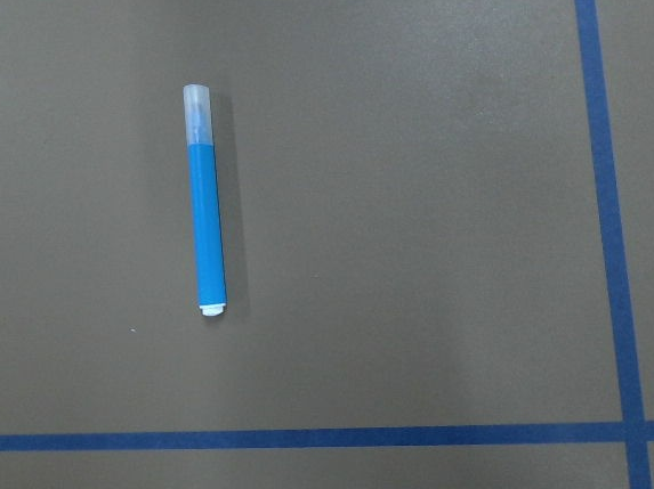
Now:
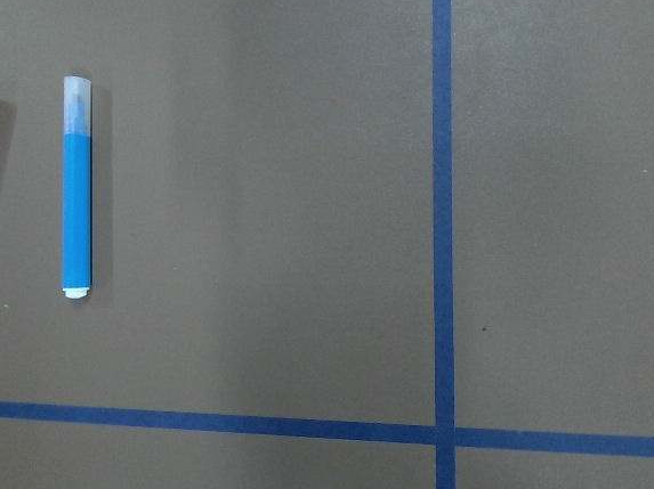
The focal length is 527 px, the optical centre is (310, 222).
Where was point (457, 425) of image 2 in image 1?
[648, 418]
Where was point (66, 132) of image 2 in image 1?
[191, 143]
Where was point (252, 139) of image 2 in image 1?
[389, 134]
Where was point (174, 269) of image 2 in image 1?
[315, 277]
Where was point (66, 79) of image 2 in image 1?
[186, 88]
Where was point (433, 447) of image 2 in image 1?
[622, 444]
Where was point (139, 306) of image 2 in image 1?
[281, 318]
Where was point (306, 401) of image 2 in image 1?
[476, 406]
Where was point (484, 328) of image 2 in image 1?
out of view
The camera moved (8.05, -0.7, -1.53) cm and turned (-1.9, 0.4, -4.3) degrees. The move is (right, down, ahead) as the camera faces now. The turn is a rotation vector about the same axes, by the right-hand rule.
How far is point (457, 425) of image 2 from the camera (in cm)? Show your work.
In image 1: (648, 418)
Lens distortion: small
With the camera's turn undone = (648, 418) rotated by (1.9, -0.4, 4.3) degrees = (624, 422)
Shift in x = 624 - 457 = 167 px
Pixels from centre = 624 - 310 = 314 px
Depth = (focal length * move right - pixels from centre * move ahead) / shift = (527 * 8.05 - 314 * (-1.53)) / 167 = (4242.35 - (-480.42)) / 167 = 4722.77 / 167 = 28.3 cm
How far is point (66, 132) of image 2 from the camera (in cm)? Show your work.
In image 1: (191, 143)
Lens distortion: small
With the camera's turn undone = (191, 143) rotated by (1.9, -0.4, 4.3) degrees = (193, 116)
Shift in x = 193 - 66 = 127 px
Pixels from centre = 193 - 310 = -117 px
Depth = (focal length * move right - pixels from centre * move ahead) / shift = (527 * 8.05 - (-117) * (-1.53)) / 127 = (4242.35 - 179.01) / 127 = 4063.34 / 127 = 32.0 cm
